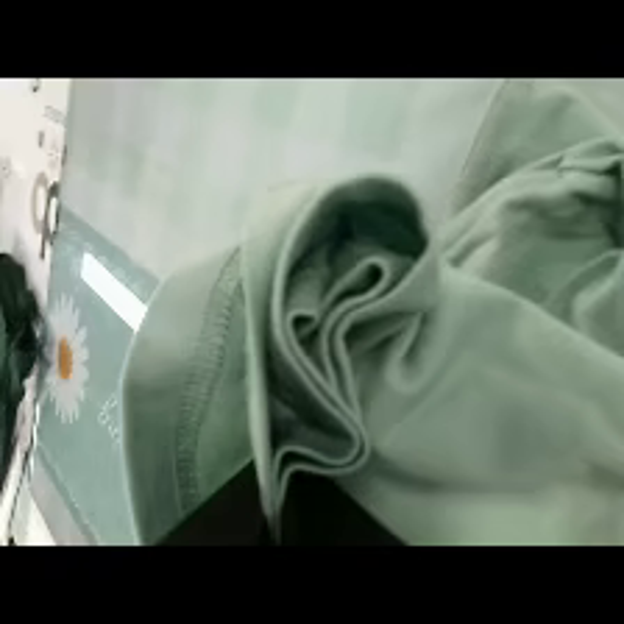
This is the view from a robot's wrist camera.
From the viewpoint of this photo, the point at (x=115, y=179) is 50.4cm away.
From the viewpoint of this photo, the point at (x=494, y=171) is 22.5cm away.
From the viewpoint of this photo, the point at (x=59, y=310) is 63.3cm away.
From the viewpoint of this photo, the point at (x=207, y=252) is 39.4cm away.
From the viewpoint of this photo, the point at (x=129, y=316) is 49.6cm away.
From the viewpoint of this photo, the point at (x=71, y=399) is 61.9cm away.
